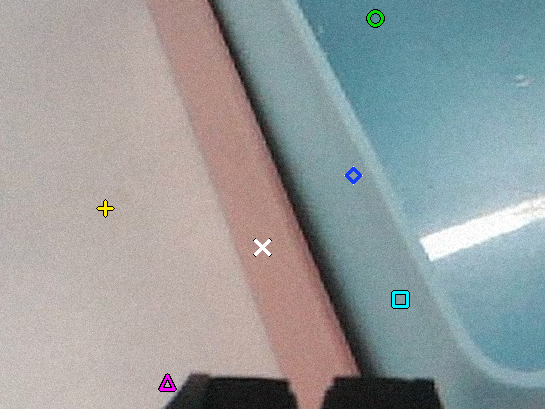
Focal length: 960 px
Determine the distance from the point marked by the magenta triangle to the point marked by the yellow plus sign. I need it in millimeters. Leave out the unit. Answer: 78
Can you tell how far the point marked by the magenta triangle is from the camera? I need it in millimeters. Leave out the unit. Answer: 340
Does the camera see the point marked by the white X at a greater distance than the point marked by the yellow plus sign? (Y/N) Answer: N
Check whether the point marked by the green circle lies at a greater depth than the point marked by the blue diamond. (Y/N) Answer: Y
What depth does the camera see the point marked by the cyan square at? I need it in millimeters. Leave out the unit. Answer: 183
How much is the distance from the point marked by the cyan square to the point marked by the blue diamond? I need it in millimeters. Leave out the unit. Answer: 26
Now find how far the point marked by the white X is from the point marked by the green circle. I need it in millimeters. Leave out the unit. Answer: 137
